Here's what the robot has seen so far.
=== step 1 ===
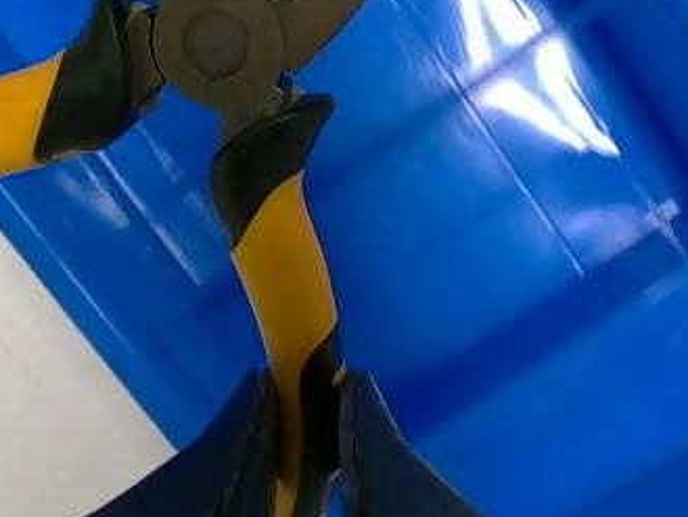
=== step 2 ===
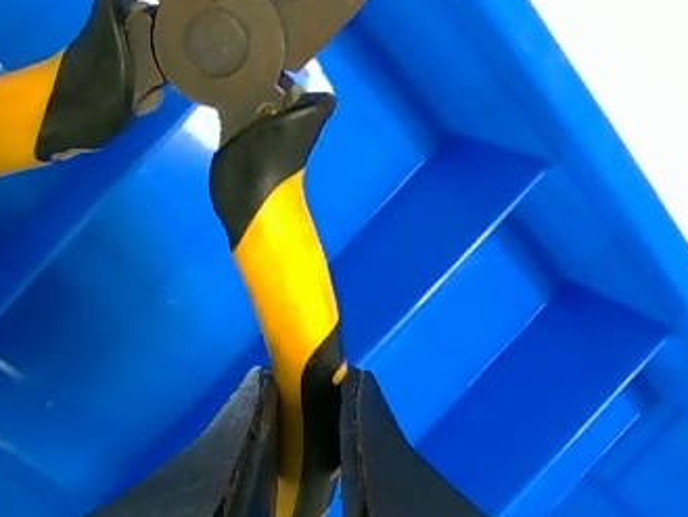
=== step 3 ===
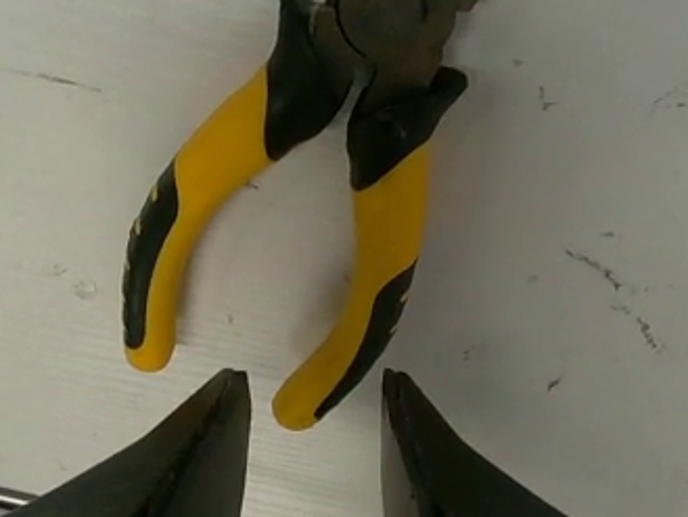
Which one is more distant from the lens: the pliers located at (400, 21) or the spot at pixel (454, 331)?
The spot at pixel (454, 331)
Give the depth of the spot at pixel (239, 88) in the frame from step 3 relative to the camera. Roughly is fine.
16 cm
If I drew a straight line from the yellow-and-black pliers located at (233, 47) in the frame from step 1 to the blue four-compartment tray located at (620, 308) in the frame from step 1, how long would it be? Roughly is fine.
23 cm
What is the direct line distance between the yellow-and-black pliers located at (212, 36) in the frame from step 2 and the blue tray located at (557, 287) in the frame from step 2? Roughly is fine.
23 cm
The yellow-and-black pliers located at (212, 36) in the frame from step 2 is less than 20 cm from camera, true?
Yes
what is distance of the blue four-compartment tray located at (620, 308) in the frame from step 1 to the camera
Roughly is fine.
30 cm
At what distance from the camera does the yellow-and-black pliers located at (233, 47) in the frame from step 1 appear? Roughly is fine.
11 cm
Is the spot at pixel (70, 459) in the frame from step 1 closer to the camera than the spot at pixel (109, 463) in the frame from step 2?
No
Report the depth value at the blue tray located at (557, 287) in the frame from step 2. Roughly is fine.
32 cm
